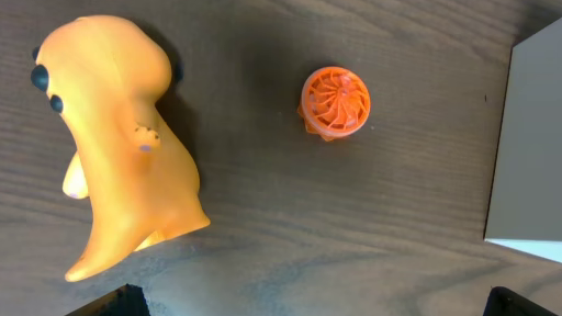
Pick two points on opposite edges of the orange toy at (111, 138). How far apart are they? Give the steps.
Real span ≈ 12.9 cm
Edge pixels: (83, 18), (137, 249)
Span in pixels = sqrt((137 - 83)^2 + (249 - 18)^2) = 237 px
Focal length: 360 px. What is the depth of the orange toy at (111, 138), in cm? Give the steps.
Depth = focal length * real span / span in pixels = 360 * 12.9 / 237 = 19.6 cm
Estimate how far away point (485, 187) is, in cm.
30.8
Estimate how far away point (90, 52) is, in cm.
18.8
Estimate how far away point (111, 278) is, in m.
0.23
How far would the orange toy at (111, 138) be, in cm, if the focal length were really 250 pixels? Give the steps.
Depth = focal length * real span / span in pixels = 250 * 12.9 / 237 = 13.6 cm
